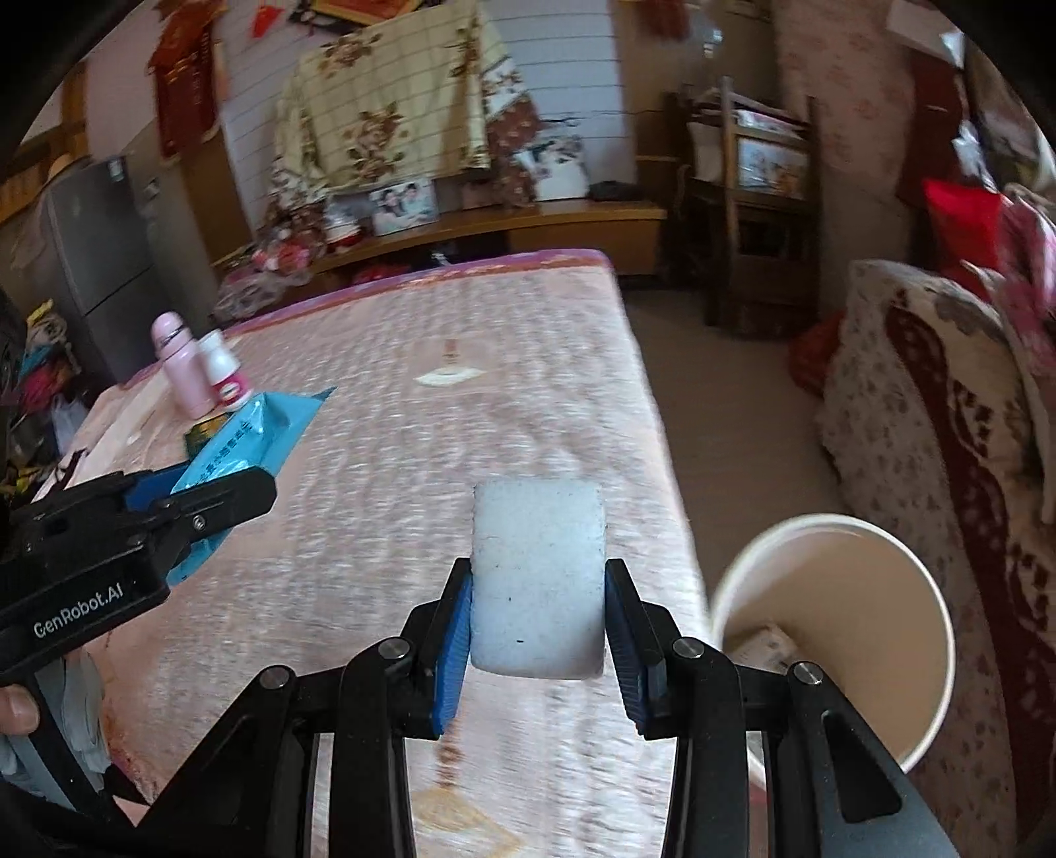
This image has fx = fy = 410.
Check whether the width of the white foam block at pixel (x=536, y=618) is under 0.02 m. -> no
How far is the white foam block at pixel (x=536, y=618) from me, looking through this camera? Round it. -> 10 cm
